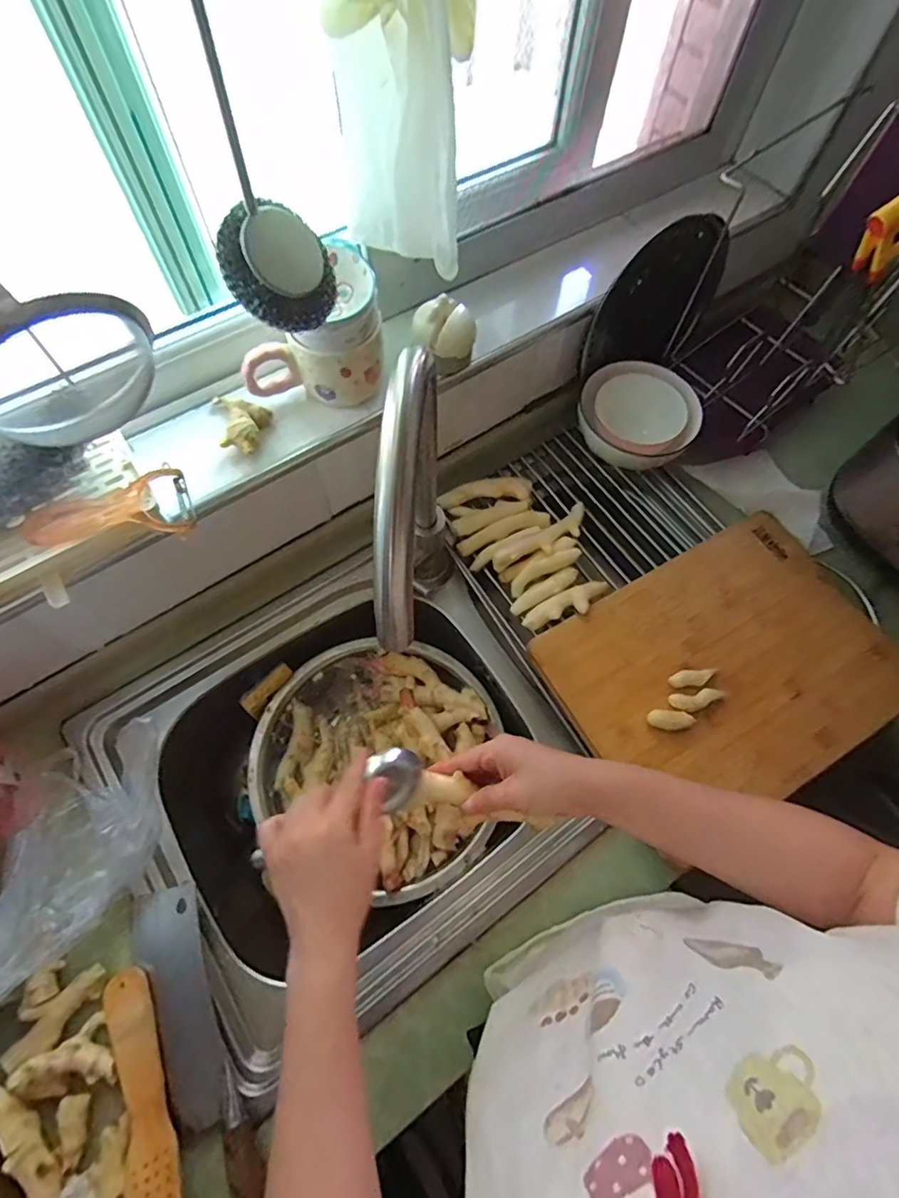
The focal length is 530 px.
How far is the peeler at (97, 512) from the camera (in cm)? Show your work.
Endpoints: (22, 536), (188, 494)
Physical size ≈ 14.5 cm
Size in pixels = √((188 - 22)² + (536 - 494)²) = 171 px
Distance = focal length · physical size / size in pixels = 530 · 14.5 / 171 = 44.9 cm
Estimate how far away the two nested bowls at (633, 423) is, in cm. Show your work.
Endpoints: (577, 415), (703, 415)
Physical size ≈ 15.9 cm
Size in pixels = 703 - 577 = 126 px
Distance = focal length · physical size / size in pixels = 530 · 15.9 / 126 = 66.9 cm
